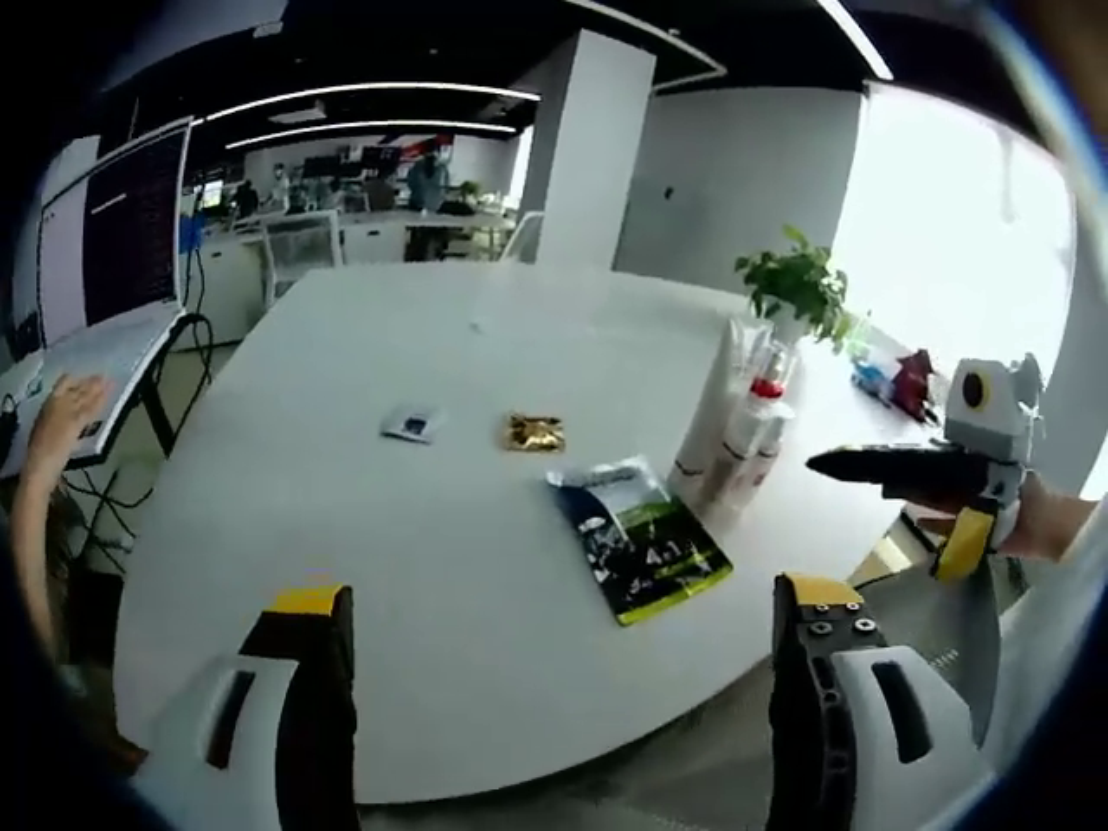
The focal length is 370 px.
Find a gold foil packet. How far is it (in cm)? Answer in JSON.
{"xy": [532, 433], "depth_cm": 39.9}
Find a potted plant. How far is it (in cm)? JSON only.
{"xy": [798, 293], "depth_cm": 83.4}
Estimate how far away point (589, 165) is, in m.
2.449
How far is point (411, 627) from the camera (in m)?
0.201
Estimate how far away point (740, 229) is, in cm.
244.1
